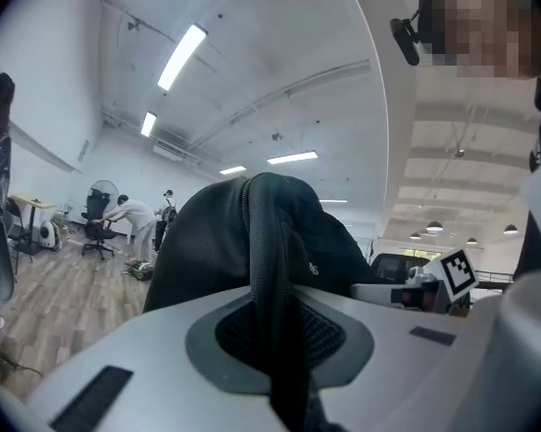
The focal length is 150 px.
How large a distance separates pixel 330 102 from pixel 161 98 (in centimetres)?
353.0

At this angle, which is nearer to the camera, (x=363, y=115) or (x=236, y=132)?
(x=363, y=115)

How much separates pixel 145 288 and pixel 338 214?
6610 mm

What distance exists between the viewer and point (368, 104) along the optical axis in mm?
1917

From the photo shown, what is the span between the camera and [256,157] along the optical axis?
485.0 centimetres

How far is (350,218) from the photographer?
5.88 metres

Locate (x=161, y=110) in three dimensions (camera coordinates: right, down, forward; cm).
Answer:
(-265.8, -253.9, 264.5)

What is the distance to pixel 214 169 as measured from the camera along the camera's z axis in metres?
5.34

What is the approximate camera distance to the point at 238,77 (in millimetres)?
1882

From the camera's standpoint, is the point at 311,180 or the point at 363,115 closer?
the point at 363,115

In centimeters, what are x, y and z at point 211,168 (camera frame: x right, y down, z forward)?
(-225.4, -177.9, 526.9)

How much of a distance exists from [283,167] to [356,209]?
3.49 metres

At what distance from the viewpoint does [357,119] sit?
2.35 meters

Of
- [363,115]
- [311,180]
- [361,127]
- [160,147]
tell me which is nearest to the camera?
[363,115]

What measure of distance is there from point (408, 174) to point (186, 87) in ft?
20.34

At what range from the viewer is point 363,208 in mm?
5520

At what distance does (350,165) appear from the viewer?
4034 millimetres

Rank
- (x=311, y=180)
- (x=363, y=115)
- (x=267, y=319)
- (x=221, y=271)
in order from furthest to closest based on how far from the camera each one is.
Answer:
(x=311, y=180), (x=363, y=115), (x=221, y=271), (x=267, y=319)

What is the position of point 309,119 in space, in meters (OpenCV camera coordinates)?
(0.811, -2.058, 2.737)

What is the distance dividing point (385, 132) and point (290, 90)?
2.16 meters

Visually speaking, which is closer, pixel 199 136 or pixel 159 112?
pixel 159 112

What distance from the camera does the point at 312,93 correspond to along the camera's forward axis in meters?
2.08

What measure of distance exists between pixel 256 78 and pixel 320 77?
102.5cm
